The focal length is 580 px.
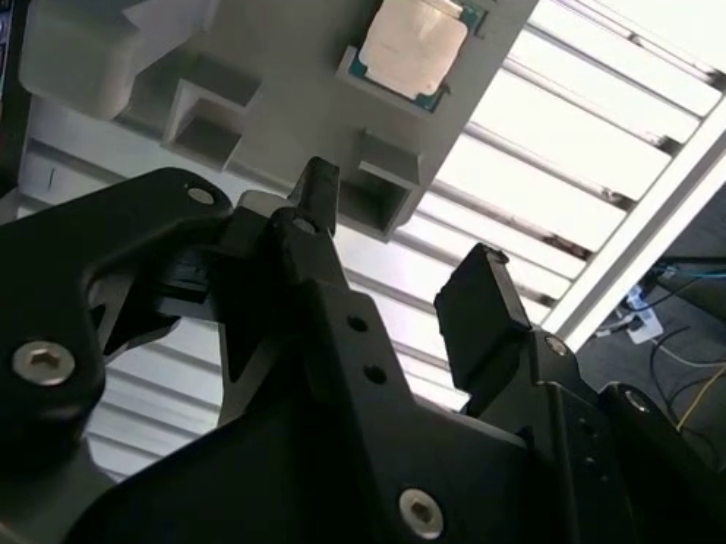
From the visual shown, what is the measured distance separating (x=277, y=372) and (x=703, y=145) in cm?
31.4

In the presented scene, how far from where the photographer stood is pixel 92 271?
7.9 cm

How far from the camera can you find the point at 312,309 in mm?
88

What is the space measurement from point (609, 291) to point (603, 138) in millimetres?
106

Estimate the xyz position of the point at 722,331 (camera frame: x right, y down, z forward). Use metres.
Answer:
(0.857, 0.141, 1.375)

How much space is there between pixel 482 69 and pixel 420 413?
25.4 centimetres

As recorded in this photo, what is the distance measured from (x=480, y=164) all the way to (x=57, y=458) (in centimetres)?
29.6

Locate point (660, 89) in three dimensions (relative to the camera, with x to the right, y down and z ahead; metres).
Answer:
(0.158, -0.097, 0.303)

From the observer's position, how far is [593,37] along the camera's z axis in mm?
290

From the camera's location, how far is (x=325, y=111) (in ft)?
1.01

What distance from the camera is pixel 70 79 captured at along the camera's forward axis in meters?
0.17

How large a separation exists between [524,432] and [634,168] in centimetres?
27.6

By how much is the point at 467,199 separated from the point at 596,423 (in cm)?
25.7

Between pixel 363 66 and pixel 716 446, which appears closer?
pixel 363 66

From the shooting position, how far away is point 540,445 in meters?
0.09

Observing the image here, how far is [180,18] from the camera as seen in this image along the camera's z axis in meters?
0.24

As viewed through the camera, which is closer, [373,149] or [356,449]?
[356,449]

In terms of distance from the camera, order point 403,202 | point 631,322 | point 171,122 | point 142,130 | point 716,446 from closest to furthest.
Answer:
point 171,122 < point 403,202 < point 142,130 < point 631,322 < point 716,446

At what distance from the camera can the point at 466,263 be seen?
0.15 meters

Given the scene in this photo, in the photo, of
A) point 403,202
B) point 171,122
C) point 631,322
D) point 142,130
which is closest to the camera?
point 171,122

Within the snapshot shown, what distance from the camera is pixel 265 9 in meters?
0.28

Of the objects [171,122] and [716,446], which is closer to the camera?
[171,122]

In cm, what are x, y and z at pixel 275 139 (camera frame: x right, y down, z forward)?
(-4.8, -7.3, 31.9)
